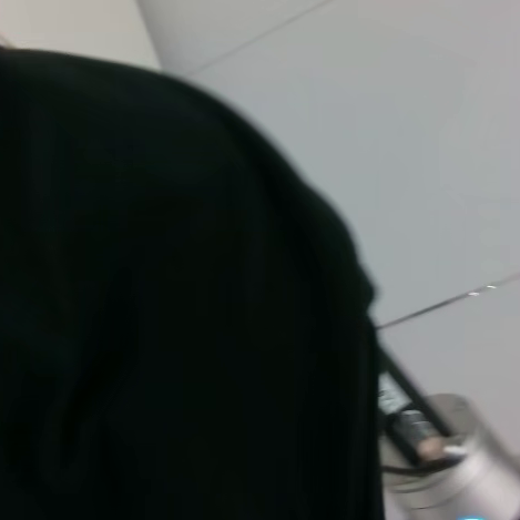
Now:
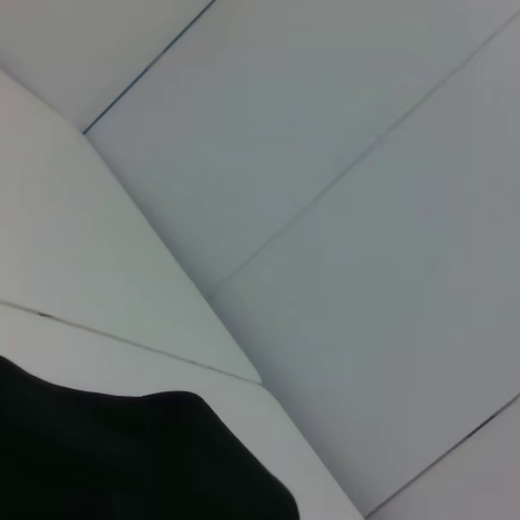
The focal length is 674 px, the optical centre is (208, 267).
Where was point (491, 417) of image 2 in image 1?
[439, 298]
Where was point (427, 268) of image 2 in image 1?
[430, 113]
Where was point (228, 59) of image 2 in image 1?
out of view
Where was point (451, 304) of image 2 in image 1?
[443, 162]
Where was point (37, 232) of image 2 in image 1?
out of view
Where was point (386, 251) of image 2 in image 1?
[391, 79]
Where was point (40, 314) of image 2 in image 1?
out of view
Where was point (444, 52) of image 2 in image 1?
out of view
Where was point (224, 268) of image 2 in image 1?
[193, 49]
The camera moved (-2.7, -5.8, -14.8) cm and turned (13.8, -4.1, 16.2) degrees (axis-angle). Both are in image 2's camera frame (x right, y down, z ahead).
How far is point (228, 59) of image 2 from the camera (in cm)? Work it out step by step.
In image 1: out of view, so can't triangulate
Depth by eye ~ 105.9 cm
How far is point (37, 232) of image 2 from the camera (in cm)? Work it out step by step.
In image 1: out of view, so can't triangulate
Depth by eye ~ 63.7 cm
